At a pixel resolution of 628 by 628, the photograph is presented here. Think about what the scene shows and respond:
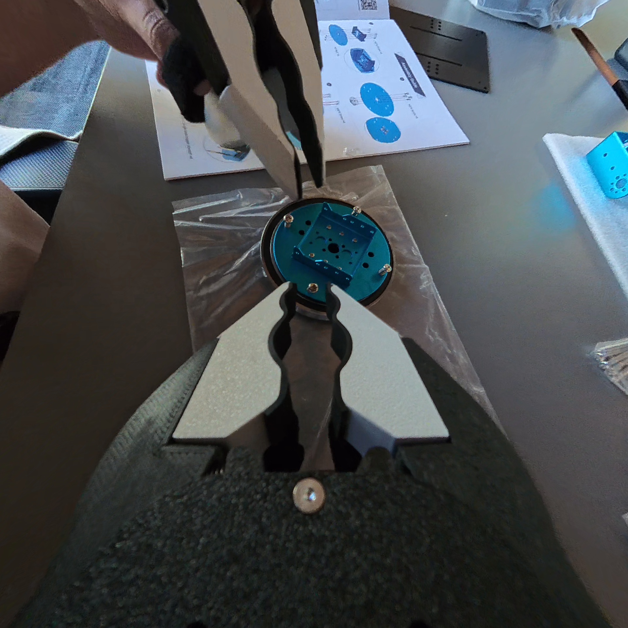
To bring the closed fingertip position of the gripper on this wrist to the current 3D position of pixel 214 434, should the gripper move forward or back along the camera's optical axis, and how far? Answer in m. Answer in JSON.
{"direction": "back", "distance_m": 0.088}

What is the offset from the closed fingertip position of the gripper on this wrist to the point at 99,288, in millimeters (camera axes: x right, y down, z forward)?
(-138, -1, 18)

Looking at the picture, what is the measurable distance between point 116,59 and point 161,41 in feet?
0.55

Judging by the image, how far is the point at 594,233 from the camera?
9.33 inches

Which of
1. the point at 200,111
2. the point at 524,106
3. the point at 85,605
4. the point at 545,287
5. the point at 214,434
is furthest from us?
the point at 524,106

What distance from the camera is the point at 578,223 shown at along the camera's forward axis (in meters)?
0.24

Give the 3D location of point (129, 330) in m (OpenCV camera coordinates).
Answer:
(-0.114, 0.010, 0.163)

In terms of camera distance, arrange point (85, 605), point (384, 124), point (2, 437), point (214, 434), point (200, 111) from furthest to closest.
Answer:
point (384, 124) → point (200, 111) → point (2, 437) → point (214, 434) → point (85, 605)

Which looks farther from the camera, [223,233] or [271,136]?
[223,233]

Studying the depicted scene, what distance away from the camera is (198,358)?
0.09 m

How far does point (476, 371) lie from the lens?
0.587 feet

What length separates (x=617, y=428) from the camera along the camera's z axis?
175 mm

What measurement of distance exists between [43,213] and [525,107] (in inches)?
23.09

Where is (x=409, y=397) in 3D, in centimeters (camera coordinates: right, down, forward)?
(2.6, 2.3, 7.3)

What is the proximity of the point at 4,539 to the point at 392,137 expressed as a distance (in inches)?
14.77

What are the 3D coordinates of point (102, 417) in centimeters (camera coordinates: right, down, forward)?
(-11.6, 5.7, 14.5)

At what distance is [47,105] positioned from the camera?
119.5 centimetres

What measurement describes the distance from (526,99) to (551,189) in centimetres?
13.8

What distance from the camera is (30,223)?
0.19m

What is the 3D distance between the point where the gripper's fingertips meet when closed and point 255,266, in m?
0.06

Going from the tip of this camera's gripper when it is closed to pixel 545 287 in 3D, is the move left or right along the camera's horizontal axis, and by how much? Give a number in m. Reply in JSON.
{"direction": "right", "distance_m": 0.186}

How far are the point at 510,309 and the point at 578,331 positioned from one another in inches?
2.13

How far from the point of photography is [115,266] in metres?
0.18

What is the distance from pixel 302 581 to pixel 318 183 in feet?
0.63

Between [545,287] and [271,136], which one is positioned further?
[545,287]

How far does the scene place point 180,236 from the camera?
18.9cm
